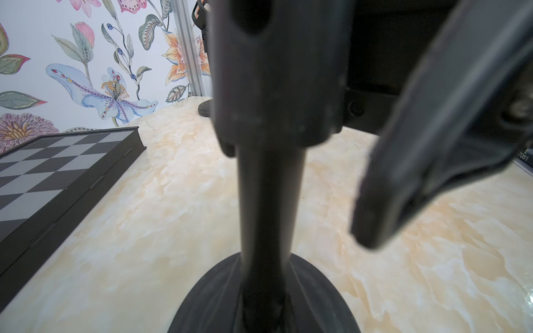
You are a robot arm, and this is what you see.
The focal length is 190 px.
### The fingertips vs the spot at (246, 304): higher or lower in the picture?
The fingertips are higher in the picture.

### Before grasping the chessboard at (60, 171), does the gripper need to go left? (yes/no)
Yes

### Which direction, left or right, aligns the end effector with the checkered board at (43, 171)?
I'd say left.

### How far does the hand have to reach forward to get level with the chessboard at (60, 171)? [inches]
Approximately 4.8 inches.

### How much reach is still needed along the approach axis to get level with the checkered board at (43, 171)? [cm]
12.3 centimeters.

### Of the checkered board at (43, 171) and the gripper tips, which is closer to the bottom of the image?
The gripper tips are nearer the bottom of the image than the checkered board at (43, 171).

